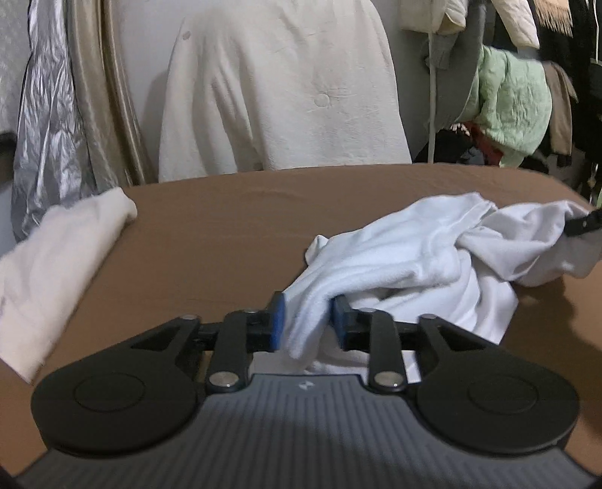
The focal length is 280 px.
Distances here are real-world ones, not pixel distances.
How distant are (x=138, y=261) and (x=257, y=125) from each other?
50.0cm

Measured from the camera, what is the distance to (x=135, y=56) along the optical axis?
913 millimetres

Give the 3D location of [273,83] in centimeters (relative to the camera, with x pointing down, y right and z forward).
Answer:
(-43.6, -8.8, 68.5)

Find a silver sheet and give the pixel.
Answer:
(49, 113)

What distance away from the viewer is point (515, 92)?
0.770 metres

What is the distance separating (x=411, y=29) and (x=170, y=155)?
101.0 centimetres

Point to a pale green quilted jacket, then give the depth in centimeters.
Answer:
[515,101], 79.2 centimeters

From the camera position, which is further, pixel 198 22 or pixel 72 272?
pixel 198 22

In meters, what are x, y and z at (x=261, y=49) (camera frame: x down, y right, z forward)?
(-0.538, -0.122, 0.645)

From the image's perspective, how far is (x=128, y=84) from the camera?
3.128 ft

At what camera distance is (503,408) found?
0.141 ft

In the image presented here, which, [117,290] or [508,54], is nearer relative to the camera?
[117,290]

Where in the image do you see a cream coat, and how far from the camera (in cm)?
(278,86), 69.3 cm

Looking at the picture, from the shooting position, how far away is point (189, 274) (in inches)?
14.24

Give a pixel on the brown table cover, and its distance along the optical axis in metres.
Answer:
(210,240), 0.428 metres

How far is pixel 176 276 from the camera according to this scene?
1.179 ft

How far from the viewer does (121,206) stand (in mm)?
431

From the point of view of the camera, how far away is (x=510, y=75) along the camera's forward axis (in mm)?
740

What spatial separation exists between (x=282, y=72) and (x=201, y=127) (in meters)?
0.298

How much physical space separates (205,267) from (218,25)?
728 millimetres
